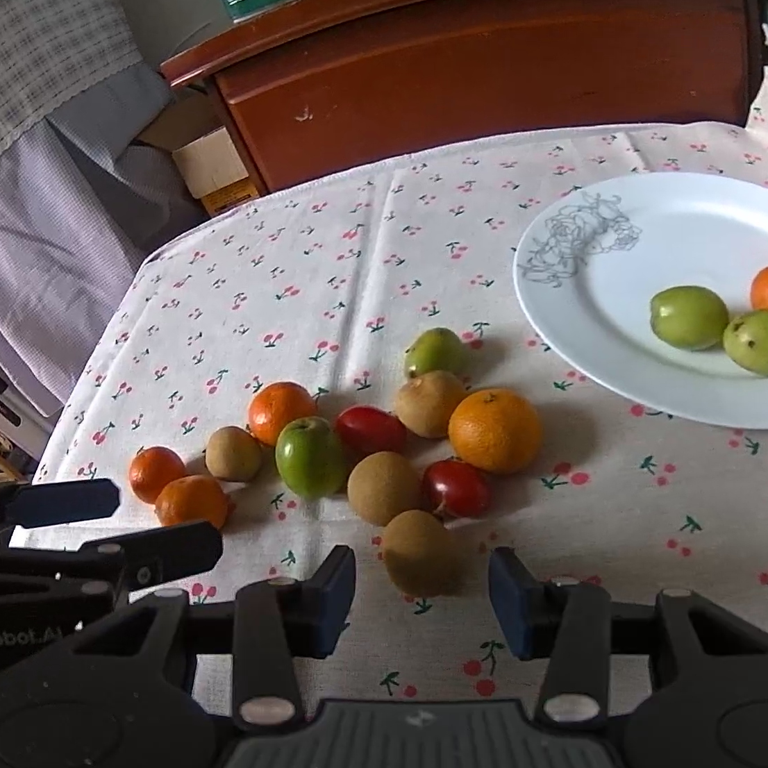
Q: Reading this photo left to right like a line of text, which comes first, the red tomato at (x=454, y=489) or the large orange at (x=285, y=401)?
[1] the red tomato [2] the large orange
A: 2
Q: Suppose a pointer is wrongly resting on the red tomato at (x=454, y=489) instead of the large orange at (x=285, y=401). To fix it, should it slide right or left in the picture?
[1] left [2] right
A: 1
